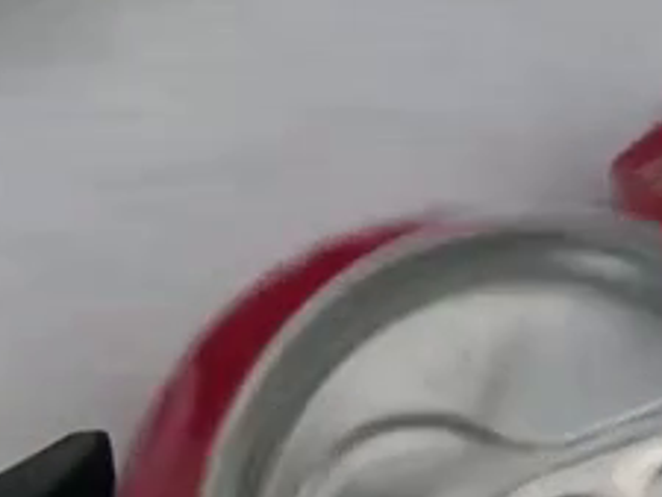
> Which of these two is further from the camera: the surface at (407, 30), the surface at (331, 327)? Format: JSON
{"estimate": "surface at (407, 30)"}
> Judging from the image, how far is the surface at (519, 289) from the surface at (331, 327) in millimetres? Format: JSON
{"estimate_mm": 15}
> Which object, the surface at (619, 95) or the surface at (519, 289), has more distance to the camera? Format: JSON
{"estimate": "surface at (619, 95)"}
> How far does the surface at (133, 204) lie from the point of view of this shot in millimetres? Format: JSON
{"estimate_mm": 198}
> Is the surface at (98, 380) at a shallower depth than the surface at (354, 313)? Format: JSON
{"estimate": false}
